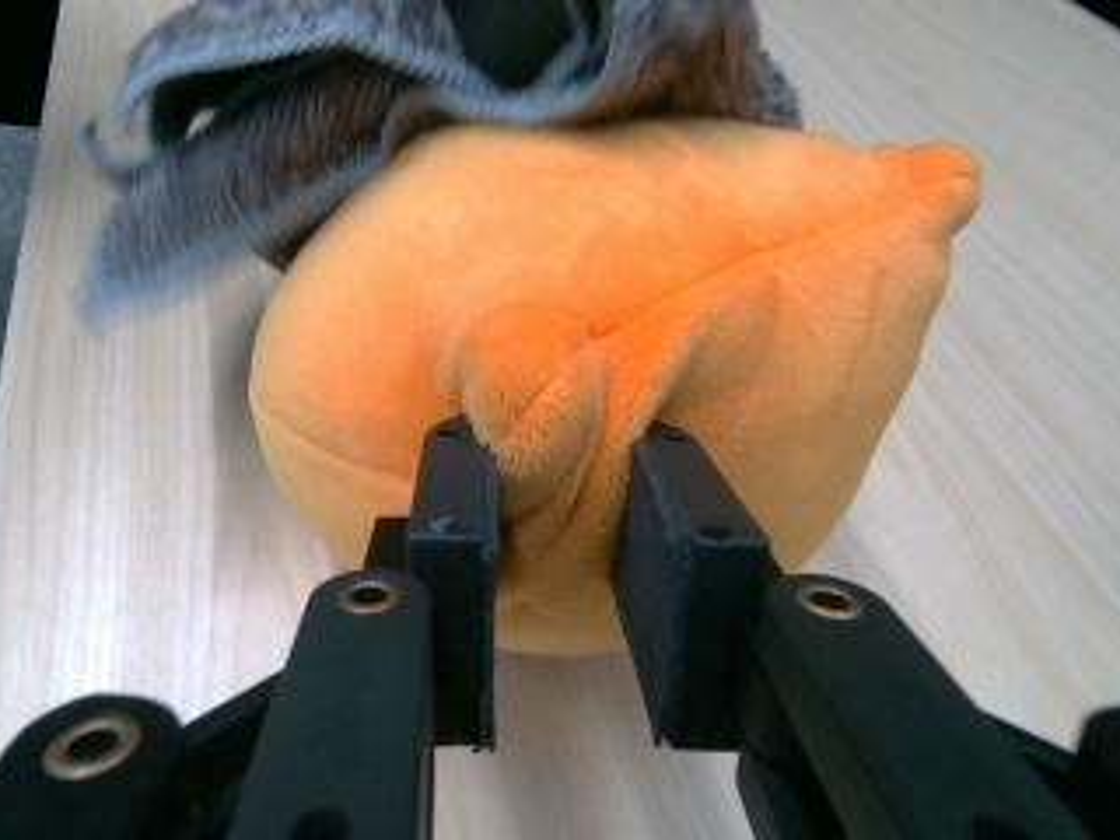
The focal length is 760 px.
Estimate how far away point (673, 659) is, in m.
0.074
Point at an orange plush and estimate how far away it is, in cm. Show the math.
Pixel: (568, 285)
Opposite edges: (575, 652), (632, 124)
Size in the image = √((632 − 575)² + (652 − 124)²) = 531 px
True size ≈ 7.6 cm
Distance from the camera = focal length × true size / size in the image = 760 × 7.6 / 531 = 10.9 cm
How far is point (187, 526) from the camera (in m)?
0.199
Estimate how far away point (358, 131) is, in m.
0.143
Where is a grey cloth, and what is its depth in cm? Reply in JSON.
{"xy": [281, 92], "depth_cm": 14.4}
